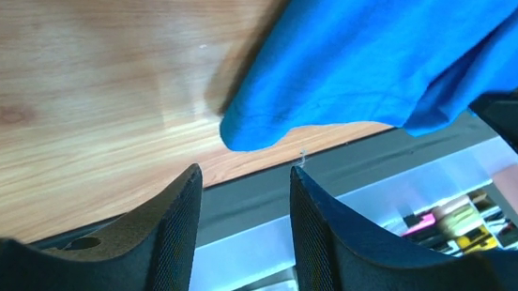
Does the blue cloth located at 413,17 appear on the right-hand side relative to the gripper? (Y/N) Y
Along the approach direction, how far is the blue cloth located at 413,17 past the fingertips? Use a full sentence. The along-axis distance from the fingertips to the blue cloth located at 413,17 works out to 46 millimeters.
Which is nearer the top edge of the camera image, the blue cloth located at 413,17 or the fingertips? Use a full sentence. The blue cloth located at 413,17 is closer to the top edge than the fingertips.
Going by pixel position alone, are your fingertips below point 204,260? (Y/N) N.
